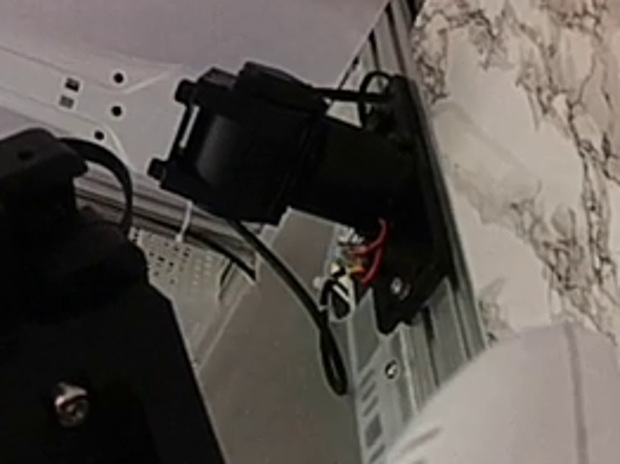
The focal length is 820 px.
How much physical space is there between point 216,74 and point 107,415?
1.130 ft

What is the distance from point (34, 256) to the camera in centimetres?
12.9

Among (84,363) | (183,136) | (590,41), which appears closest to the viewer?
(84,363)

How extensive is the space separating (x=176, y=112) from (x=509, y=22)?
19.8 centimetres

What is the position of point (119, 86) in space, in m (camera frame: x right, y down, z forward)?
(-0.106, -0.080, 0.441)

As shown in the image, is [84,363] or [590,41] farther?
[590,41]

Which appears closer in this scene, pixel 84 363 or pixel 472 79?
pixel 84 363

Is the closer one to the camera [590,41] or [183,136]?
[590,41]

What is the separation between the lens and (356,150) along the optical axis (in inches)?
19.05

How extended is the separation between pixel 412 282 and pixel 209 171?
0.423 ft

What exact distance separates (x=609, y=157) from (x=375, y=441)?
21.5 centimetres

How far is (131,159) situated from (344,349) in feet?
0.614

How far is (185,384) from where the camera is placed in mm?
128

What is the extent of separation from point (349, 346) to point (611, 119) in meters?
0.247

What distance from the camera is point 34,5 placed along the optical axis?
2.163ft

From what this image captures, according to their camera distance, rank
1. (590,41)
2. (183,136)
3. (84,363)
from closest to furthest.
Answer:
(84,363) < (590,41) < (183,136)

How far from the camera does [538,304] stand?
1.145 ft

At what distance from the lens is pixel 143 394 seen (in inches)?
4.90

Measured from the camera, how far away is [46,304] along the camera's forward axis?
128 mm

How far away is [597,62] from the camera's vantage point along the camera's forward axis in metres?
0.361

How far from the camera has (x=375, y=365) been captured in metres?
0.481

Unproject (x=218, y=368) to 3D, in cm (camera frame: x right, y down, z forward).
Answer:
(-9.4, 13.8, 82.5)

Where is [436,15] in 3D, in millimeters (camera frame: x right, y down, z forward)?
(88, -155, 564)
